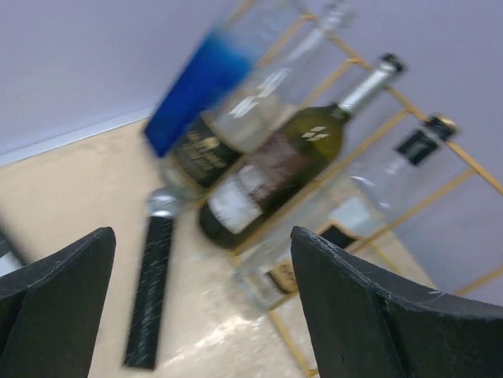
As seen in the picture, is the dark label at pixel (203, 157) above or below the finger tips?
above
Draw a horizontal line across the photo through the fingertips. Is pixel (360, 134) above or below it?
above
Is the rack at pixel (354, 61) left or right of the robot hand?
right
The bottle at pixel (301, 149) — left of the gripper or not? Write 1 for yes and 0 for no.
0
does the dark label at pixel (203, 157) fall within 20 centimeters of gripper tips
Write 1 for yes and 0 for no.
0
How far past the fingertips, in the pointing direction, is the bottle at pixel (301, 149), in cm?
about 20.6 centimeters
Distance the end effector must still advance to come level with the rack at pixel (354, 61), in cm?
about 28.6 centimeters
